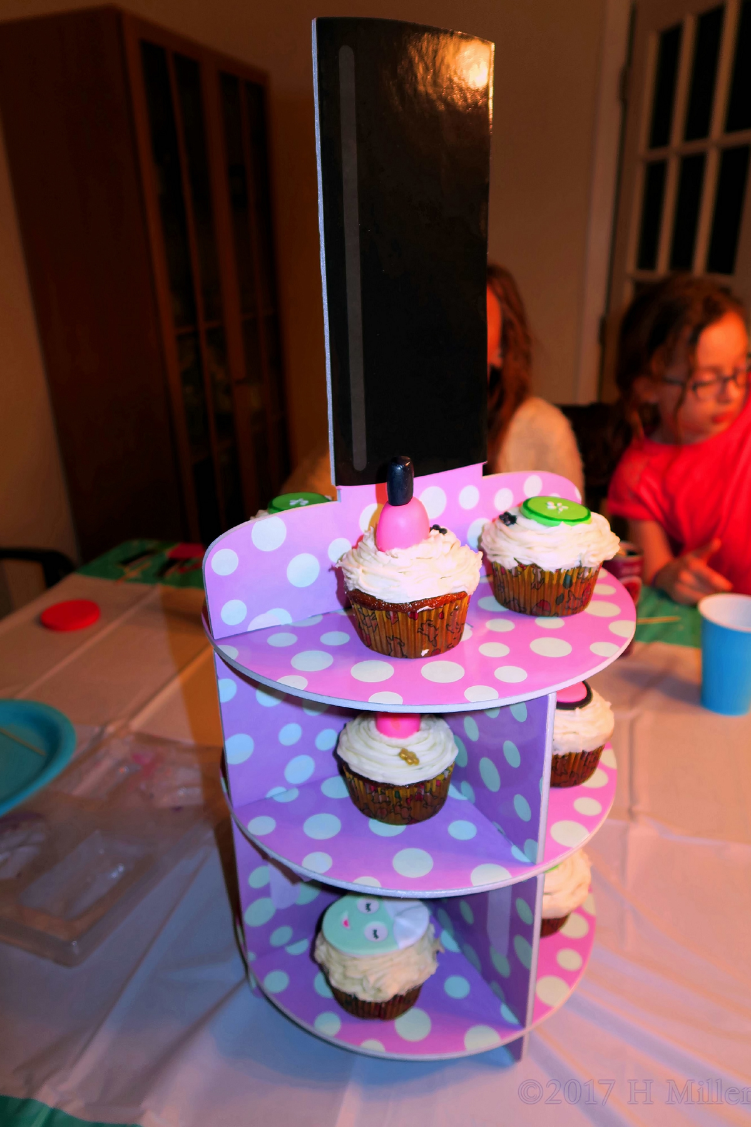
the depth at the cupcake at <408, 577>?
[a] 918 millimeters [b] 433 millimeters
b
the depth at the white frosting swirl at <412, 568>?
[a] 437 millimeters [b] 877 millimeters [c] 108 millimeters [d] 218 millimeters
a
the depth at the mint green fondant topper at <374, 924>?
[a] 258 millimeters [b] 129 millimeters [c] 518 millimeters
c
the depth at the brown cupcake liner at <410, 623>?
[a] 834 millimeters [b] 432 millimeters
b
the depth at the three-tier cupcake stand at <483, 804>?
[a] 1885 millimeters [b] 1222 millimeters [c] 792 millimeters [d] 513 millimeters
d
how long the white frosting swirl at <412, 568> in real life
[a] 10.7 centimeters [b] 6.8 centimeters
b
